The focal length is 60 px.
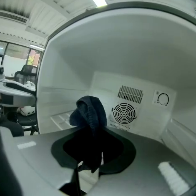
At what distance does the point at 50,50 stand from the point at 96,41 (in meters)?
0.109

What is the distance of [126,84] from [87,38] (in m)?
0.196

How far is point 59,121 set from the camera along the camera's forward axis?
157 millimetres

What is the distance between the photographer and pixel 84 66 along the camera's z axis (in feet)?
0.675

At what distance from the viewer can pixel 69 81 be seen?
0.179 meters

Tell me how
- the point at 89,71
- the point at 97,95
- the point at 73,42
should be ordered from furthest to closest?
1. the point at 97,95
2. the point at 89,71
3. the point at 73,42

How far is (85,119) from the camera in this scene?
4.02 inches

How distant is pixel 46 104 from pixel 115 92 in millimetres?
232

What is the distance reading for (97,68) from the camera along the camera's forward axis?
0.220 meters

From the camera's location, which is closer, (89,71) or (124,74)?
(124,74)

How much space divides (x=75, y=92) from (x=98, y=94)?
0.100 metres

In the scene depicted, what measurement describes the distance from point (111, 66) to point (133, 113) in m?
0.176

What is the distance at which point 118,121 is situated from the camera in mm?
234

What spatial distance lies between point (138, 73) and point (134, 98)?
0.299 feet

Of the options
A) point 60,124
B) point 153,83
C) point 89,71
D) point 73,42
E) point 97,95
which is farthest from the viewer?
point 97,95

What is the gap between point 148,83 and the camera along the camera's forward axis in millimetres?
184

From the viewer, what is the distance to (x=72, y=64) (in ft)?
0.541

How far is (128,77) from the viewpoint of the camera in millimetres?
213

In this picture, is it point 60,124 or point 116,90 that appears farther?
point 116,90

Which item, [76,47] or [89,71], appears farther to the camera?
[89,71]

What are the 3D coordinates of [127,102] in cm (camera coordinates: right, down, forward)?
(10.9, 1.8, 22.1)

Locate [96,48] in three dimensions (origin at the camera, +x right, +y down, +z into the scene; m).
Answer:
(-0.003, -0.093, 0.098)

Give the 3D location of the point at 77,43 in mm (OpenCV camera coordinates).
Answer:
(-36, -99, 88)
